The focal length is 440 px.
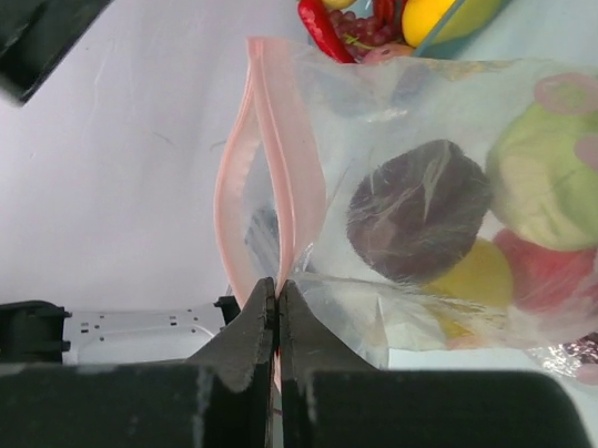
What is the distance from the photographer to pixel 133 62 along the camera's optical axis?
0.640m

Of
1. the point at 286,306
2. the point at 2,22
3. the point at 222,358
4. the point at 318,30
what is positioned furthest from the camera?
the point at 318,30

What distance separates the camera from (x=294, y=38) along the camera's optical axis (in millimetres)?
709

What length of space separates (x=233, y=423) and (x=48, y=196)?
2.554 ft

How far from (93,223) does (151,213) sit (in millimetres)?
102

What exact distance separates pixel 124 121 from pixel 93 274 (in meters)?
0.318

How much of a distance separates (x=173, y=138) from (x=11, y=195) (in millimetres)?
278

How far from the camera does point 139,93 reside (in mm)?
666

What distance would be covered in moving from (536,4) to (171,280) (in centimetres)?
76.1

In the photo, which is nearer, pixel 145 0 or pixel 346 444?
pixel 346 444

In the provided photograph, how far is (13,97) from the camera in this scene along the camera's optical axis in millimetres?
250

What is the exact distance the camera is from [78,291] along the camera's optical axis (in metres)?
0.823

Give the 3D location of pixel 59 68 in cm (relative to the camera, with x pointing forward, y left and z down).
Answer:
(60.7, 34.7, -22.6)

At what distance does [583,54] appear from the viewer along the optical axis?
35.8 cm

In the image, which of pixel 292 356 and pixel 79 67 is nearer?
pixel 292 356

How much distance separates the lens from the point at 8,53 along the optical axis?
0.237 m

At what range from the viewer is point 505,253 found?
225 mm

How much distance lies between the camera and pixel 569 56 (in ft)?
1.206

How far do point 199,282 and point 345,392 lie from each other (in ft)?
3.045

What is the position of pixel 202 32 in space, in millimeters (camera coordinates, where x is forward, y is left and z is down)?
(654, 148, -294)

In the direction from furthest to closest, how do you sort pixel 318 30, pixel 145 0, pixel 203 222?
pixel 203 222, pixel 145 0, pixel 318 30

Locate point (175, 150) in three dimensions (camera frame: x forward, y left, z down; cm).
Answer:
(74.0, 21.4, -13.0)

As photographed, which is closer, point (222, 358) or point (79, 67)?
point (222, 358)
